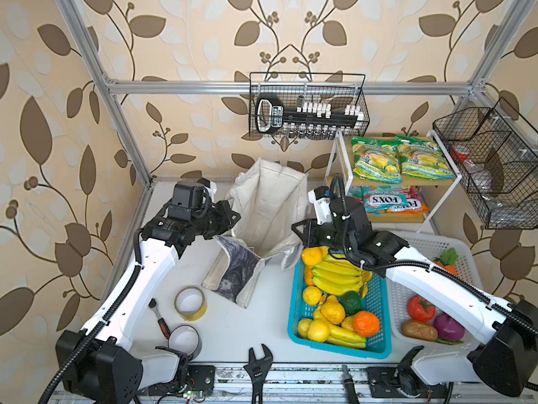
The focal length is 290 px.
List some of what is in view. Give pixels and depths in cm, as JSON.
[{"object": "brown potato", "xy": [416, 329], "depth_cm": 78.7}, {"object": "black tape roll", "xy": [190, 358], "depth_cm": 79.5}, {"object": "black adjustable wrench", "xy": [256, 367], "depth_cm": 76.8}]
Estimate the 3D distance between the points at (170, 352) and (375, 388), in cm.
52.7
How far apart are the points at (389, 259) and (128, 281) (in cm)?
45.2
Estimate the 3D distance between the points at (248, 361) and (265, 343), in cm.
6.7
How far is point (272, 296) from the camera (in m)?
0.901
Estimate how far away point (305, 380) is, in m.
0.764
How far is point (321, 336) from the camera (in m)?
0.740
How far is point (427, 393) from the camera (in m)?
0.733
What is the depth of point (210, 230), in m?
0.662
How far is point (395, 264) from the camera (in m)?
0.523
